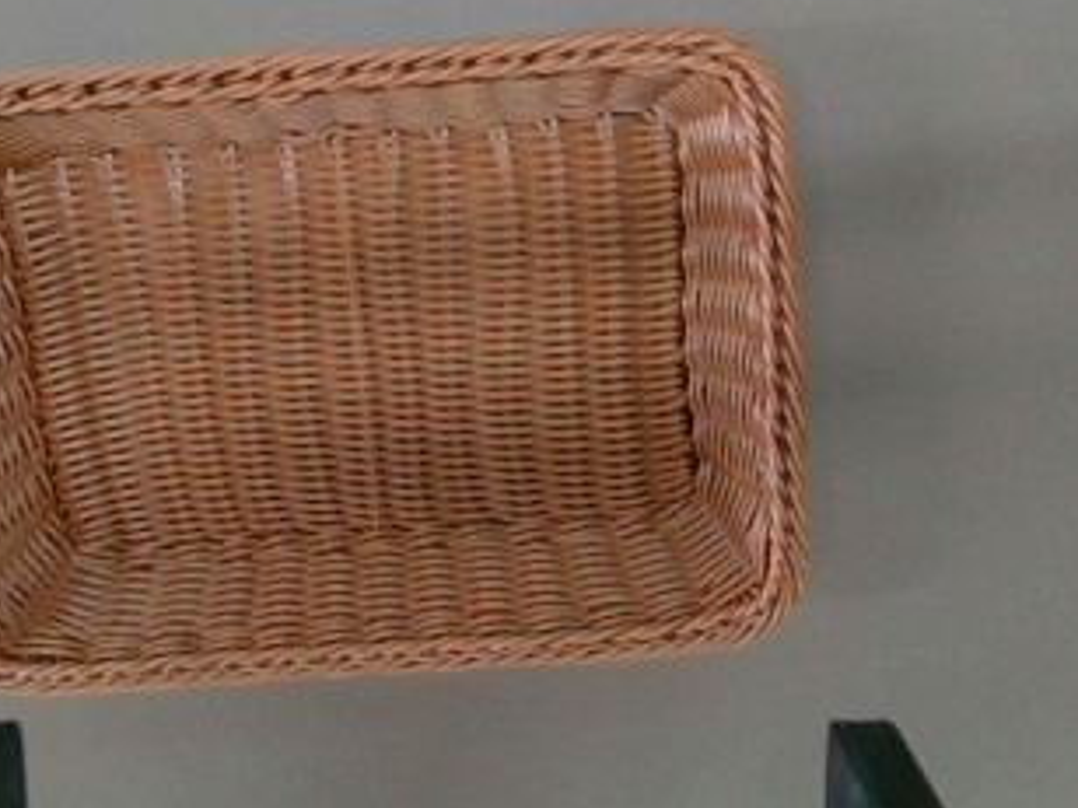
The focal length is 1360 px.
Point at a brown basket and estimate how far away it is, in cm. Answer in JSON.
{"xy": [376, 362], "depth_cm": 56.3}
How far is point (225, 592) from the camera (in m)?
0.557
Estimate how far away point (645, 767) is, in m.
0.609
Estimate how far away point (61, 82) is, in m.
0.484
